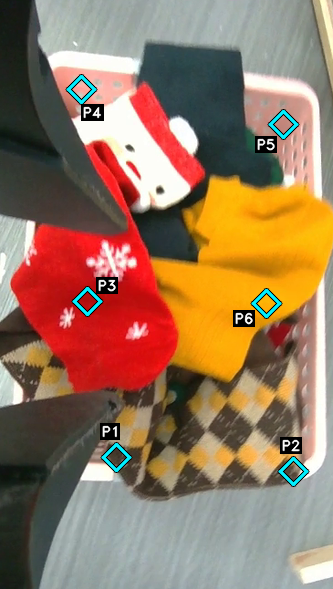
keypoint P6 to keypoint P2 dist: 10.7 centimeters
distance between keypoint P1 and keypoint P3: 9.1 centimeters
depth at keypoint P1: 22.2 centimeters
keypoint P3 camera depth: 21.8 centimeters
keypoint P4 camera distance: 31.3 centimeters
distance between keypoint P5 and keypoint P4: 16.7 centimeters
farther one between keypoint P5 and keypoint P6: Keypoint P5
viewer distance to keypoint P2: 24.0 centimeters
